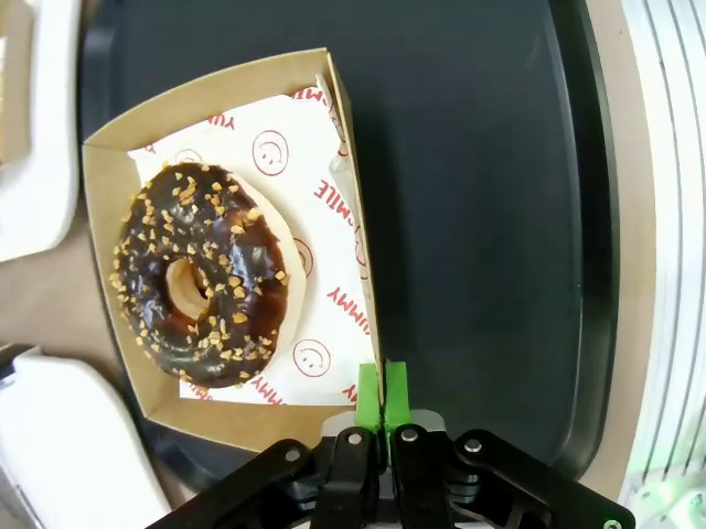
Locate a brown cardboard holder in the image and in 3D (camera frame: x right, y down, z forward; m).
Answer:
[108, 215], at (-0.113, -0.025, 0.161)

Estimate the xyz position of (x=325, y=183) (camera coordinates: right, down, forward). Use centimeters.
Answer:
(-1.0, -3.2, 14.4)

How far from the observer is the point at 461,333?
0.18 m

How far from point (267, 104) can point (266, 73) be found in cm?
1.7

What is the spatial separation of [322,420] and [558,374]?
11.5 cm

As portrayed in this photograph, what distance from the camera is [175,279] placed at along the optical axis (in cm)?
15.1

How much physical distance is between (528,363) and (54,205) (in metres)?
0.28

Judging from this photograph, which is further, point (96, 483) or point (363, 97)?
point (96, 483)

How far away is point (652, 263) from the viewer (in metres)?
0.15

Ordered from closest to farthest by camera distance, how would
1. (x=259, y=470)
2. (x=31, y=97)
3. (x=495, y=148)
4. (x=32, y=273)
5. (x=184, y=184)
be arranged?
(x=259, y=470)
(x=184, y=184)
(x=495, y=148)
(x=31, y=97)
(x=32, y=273)

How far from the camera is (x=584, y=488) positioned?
0.237 ft

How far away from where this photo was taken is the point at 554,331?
171mm

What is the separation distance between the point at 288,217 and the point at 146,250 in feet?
0.19

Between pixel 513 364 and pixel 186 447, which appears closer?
pixel 513 364

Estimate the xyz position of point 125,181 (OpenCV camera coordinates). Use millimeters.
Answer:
(-107, -42, 165)

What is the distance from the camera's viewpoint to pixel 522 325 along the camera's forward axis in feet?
0.57

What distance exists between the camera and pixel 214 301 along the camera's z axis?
0.14 m

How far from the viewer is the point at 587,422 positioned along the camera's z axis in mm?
171
